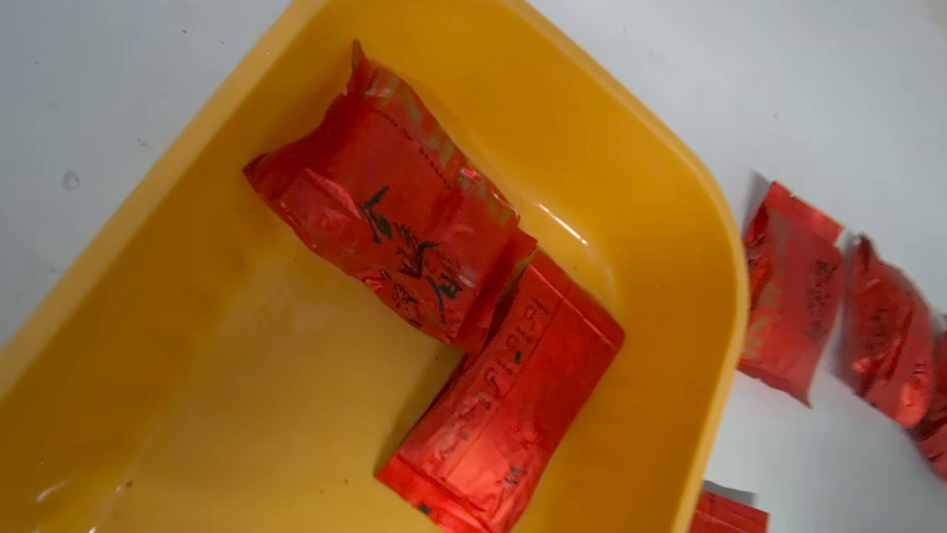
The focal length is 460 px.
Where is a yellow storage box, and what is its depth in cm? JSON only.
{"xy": [146, 415], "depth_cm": 14.2}
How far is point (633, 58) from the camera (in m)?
0.246
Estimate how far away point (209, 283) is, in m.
0.140
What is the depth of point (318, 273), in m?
0.169
